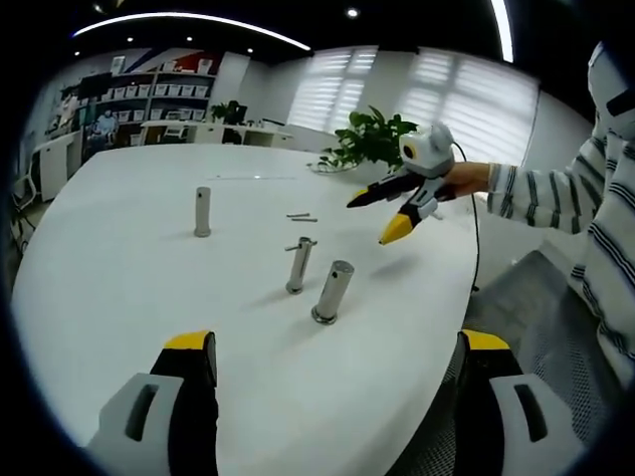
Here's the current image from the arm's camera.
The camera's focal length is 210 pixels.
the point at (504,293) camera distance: 243mm.
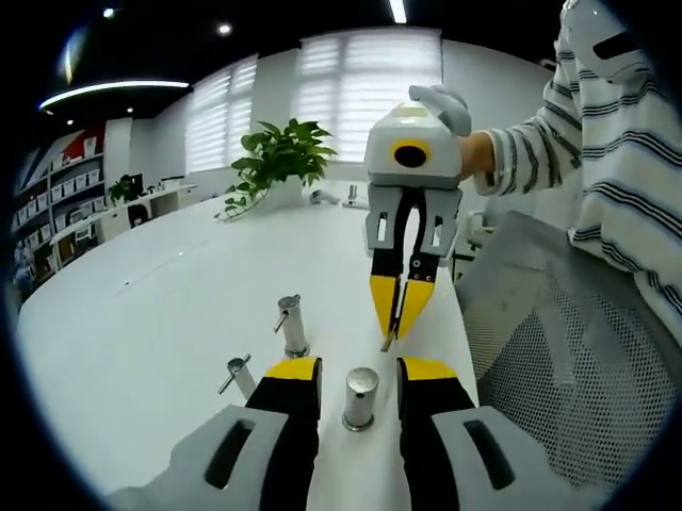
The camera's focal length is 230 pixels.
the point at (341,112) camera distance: 2139mm.
